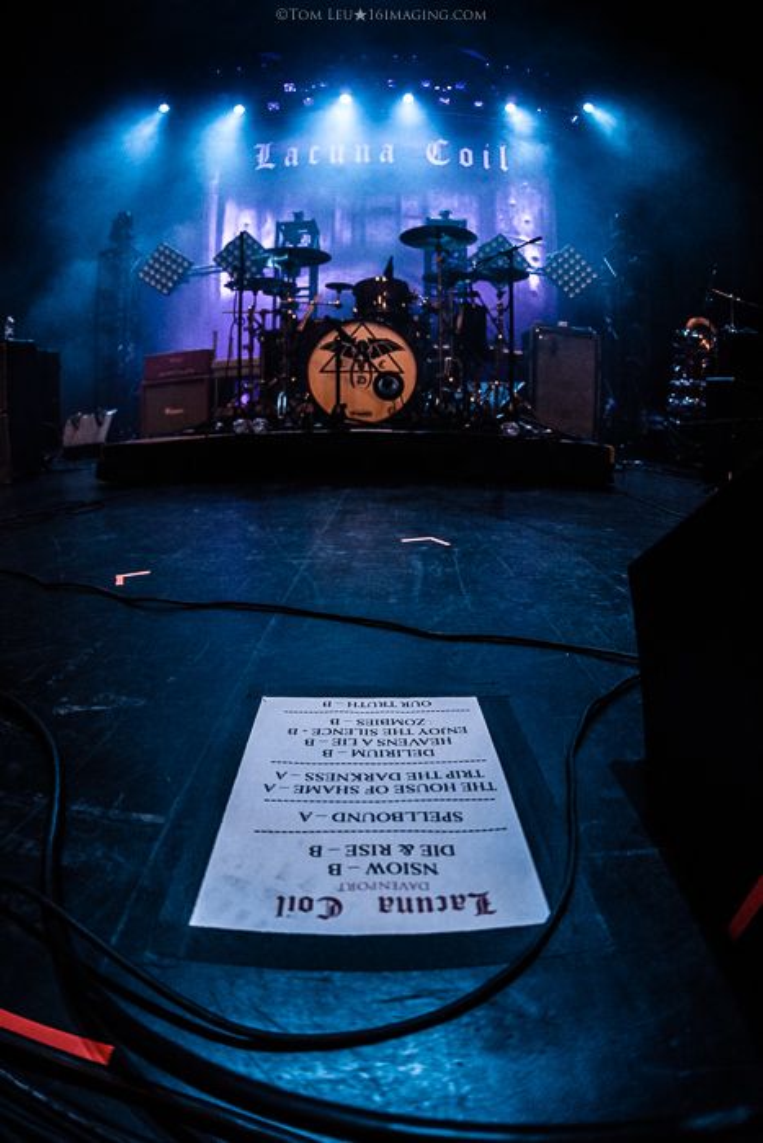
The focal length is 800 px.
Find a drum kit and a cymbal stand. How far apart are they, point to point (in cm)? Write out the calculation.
Drum kit: at (381, 338), depth ≈ 398.0 cm
Cymbal stand: at (441, 320), depth ≈ 419.8 cm
Gap across the image ≈ 35.3 cm
Depth gap = 419.8 - 398.0 = 21.8 cm
Distance = sqrt(gap across the image^2 + depth gap^2) = sqrt(35.3^2 + 21.8^2) = 41.5 cm
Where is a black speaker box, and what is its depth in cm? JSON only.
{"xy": [564, 378], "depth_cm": 485.3}
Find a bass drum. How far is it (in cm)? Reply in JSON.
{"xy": [363, 371], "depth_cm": 401.0}
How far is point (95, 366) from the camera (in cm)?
598.8
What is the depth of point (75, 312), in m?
5.934
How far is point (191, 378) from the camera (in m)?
4.964
